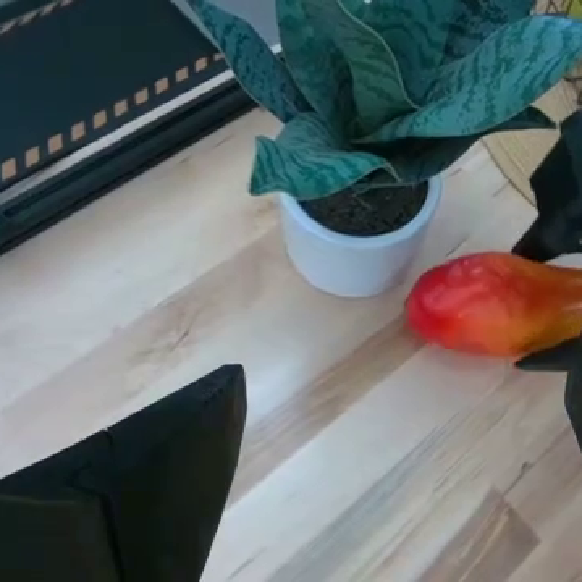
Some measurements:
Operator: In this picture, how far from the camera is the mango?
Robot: From the lens, the mango is about 0.298 metres away.
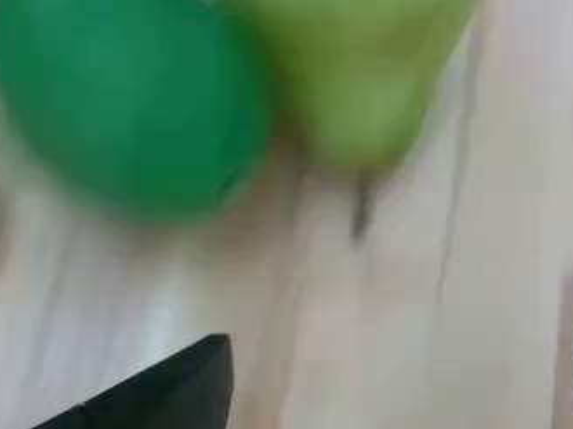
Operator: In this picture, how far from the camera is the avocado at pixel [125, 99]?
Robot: From the lens, the avocado at pixel [125, 99] is about 0.135 metres away.
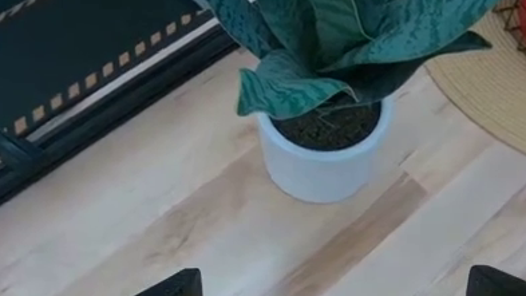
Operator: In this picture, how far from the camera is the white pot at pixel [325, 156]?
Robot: From the lens, the white pot at pixel [325, 156] is about 0.287 metres away.
